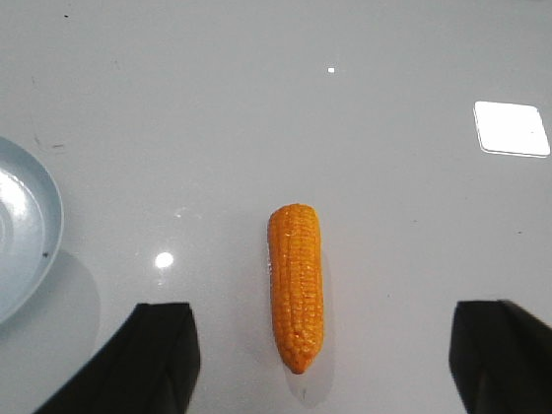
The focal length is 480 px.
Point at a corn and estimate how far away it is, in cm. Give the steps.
Location: (292, 229)
Endpoints: (292, 205), (300, 372)
Apparent size = sqrt((300 - 292)^2 + (372 - 205)^2) = 167 px
Real size ≈ 13.1 cm
Distance from the camera = focal length * real size / apparent size = 480 * 13.1 / 167 = 37.7 cm
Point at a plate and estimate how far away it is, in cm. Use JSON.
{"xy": [32, 210], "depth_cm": 42.7}
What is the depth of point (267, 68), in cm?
57.2
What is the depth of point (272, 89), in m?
0.551
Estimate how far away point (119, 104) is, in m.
0.516
